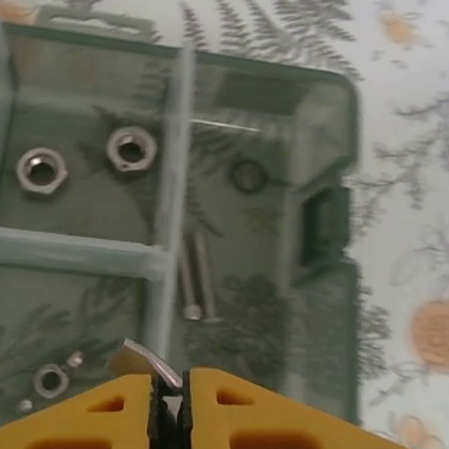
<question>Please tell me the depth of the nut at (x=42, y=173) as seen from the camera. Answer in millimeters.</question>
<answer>231 mm.</answer>
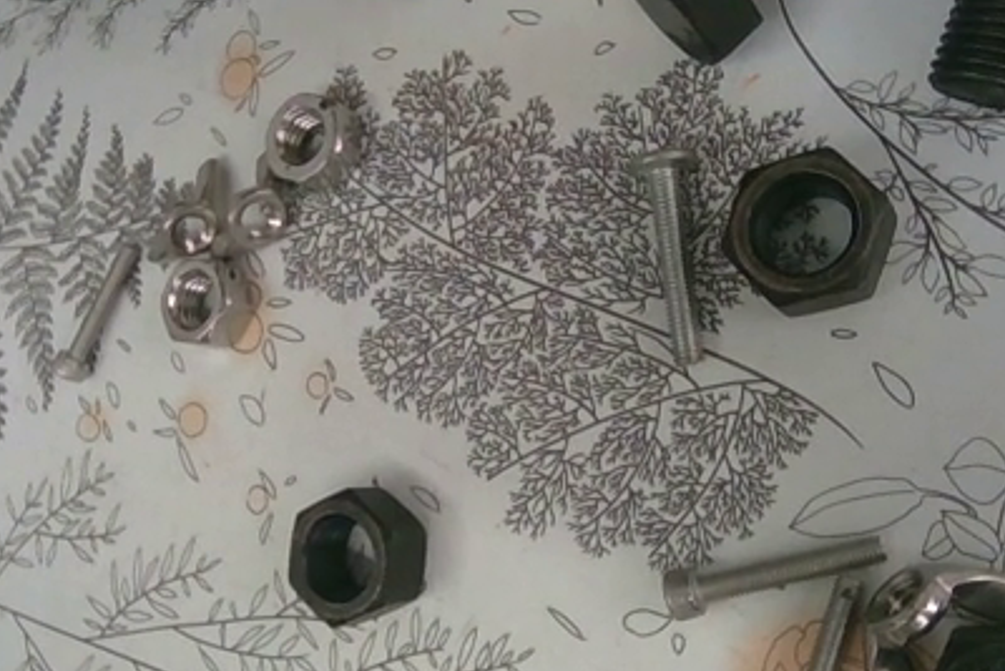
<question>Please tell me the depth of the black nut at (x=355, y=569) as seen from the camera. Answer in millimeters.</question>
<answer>199 mm.</answer>
